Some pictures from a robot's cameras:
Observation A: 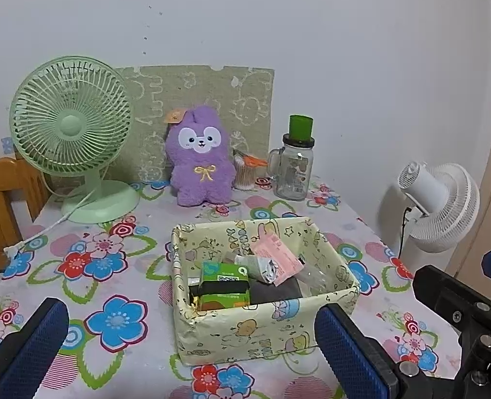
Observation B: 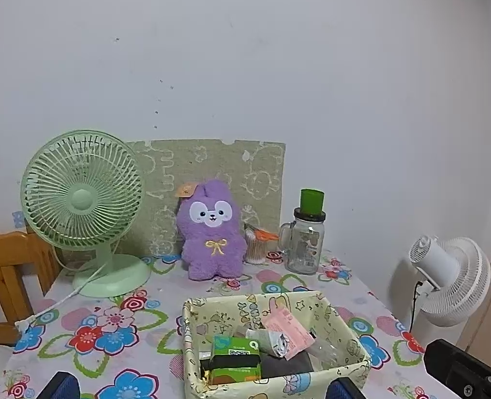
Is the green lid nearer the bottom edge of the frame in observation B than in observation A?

Yes.

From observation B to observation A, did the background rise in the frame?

Yes.

